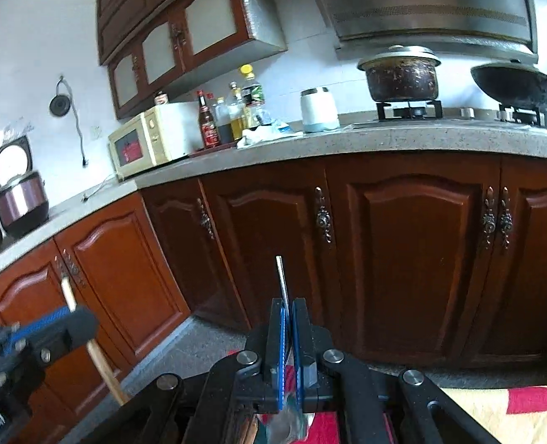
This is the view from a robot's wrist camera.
Question: Determine the distance from the surface at (232, 323) to the surface at (234, 225). In centimetres, please.
Answer: 50.9

Question: Determine the distance from the surface at (419, 351) to the surface at (222, 59). In centimetres, please.
Answer: 132.7

Question: Determine the distance from the surface at (217, 235) to the surface at (76, 330). In centimetres, please.
Answer: 75.8

